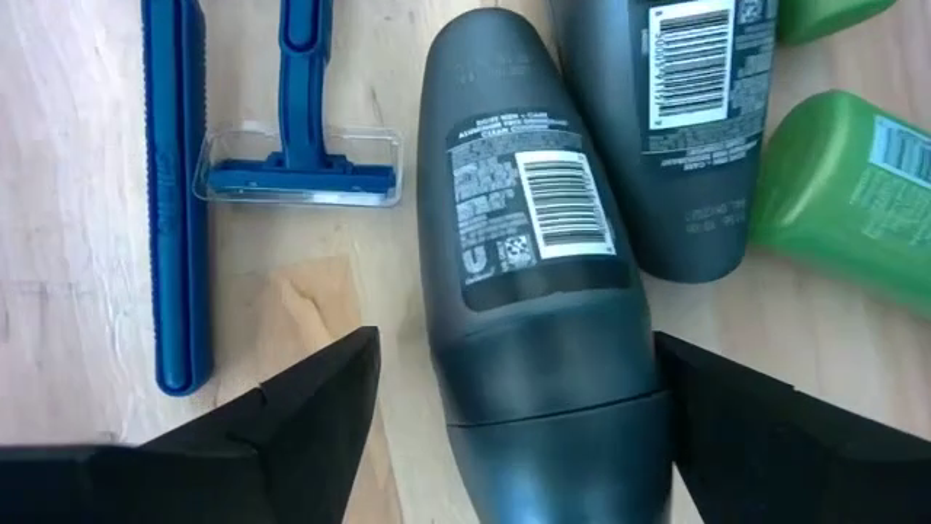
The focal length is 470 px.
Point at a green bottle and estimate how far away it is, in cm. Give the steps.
Pixel: (853, 189)
Endpoints: (831, 272), (894, 116)
Size in the image = sqrt((894 - 831)^2 + (272 - 116)^2) = 168 px
Actual size ≈ 3.5 cm
Distance from the camera = focal length * actual size / size in the image = 470 * 3.5 / 168 = 9.8 cm
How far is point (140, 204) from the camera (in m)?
0.104
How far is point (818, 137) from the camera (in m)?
0.102
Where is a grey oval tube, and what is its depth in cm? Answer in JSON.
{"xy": [538, 277], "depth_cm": 8.1}
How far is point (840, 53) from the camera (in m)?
0.124
